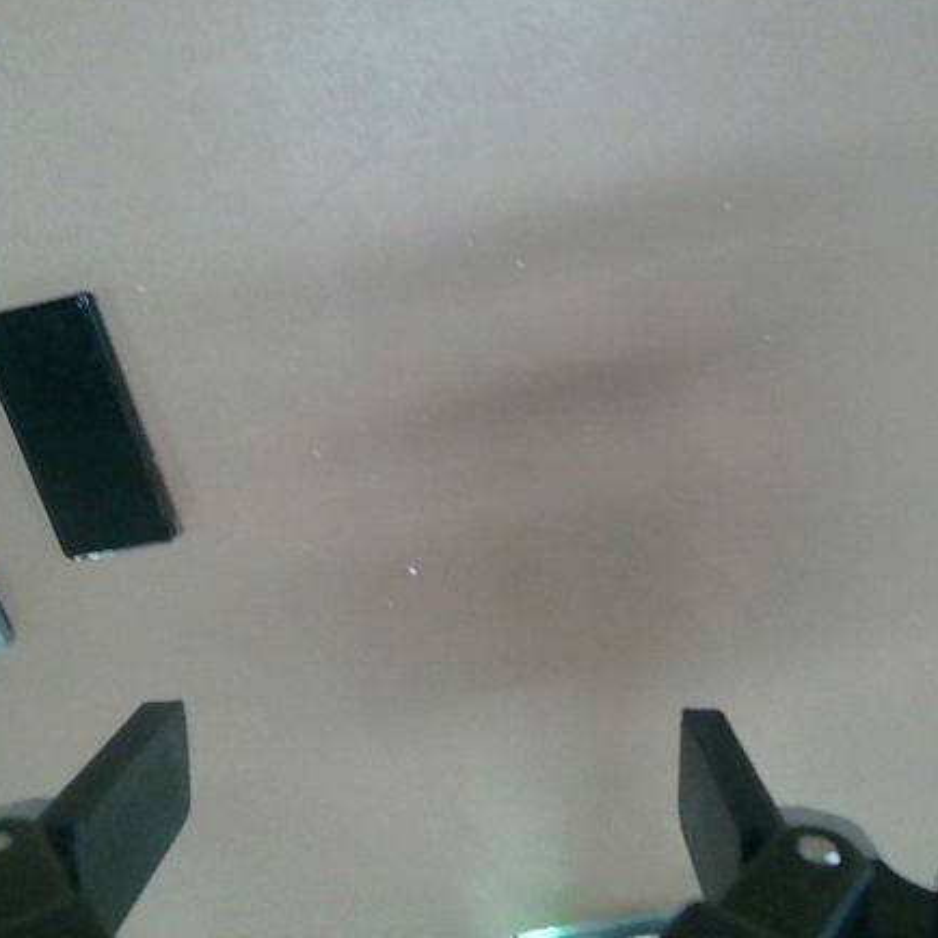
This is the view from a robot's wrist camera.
[request] From the fingertips, how would one move along the gripper's axes to arrive at the black phone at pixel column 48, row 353 in mm?
[reply] left by 247 mm, then up by 63 mm, then forward by 330 mm
